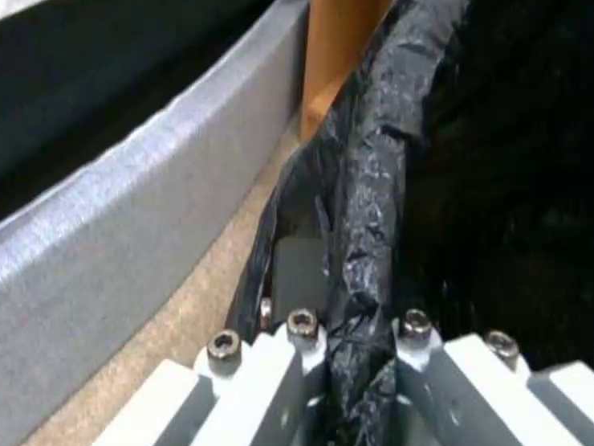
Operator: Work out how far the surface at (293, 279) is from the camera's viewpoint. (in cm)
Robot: 11.6 centimeters
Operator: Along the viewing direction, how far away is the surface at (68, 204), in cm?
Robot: 37.4 centimeters
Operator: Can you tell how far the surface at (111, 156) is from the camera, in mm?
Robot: 412 millimeters
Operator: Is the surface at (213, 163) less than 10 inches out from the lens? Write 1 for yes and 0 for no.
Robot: 0
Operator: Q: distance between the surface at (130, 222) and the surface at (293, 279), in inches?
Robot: 14.0 inches
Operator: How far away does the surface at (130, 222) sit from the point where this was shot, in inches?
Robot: 16.6 inches
